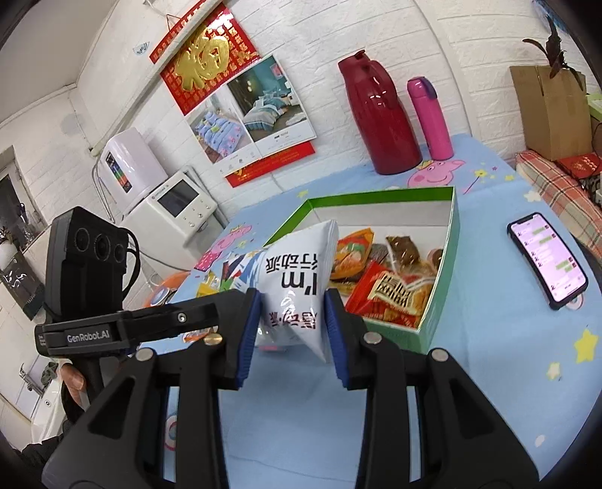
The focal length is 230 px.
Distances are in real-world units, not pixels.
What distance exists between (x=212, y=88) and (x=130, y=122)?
517mm

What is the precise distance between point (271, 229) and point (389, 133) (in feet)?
1.23

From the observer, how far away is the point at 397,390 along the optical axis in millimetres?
50

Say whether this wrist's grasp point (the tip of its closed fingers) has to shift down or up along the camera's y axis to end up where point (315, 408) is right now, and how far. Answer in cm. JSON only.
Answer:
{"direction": "down", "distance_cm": 13.9}

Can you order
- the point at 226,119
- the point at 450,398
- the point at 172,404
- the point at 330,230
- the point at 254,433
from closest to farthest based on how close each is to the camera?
the point at 450,398 → the point at 330,230 → the point at 254,433 → the point at 172,404 → the point at 226,119

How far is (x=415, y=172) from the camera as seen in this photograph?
451mm

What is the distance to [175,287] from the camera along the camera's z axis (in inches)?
32.46

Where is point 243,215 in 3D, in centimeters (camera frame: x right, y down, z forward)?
(-17.0, -7.6, 82.7)

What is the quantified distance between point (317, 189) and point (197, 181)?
0.51 m

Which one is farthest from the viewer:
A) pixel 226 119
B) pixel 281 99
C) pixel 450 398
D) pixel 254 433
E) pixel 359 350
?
pixel 226 119

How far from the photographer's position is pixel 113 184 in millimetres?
735

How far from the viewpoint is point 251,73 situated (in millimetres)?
538

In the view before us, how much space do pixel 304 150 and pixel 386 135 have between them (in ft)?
0.89

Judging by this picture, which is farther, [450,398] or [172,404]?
[172,404]

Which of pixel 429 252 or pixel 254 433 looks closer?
pixel 254 433

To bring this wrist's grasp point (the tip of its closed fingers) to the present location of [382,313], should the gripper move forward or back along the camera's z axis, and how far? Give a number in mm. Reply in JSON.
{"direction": "forward", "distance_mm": 77}

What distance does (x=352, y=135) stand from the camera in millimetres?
600

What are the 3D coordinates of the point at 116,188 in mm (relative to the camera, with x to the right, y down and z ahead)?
(-724, -199, 746)

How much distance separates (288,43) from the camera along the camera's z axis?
18.49 inches

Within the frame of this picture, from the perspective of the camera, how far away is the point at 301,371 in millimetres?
236

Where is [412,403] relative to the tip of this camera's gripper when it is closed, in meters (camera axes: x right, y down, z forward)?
(0.097, 0.098, 0.001)

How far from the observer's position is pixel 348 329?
8.1 centimetres

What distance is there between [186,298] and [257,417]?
406 millimetres

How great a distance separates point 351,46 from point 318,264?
618mm

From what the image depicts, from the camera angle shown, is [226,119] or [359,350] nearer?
[359,350]

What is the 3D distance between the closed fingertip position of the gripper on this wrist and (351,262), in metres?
0.14

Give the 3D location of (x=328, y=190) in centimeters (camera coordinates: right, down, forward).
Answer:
(10.2, -12.2, 60.8)
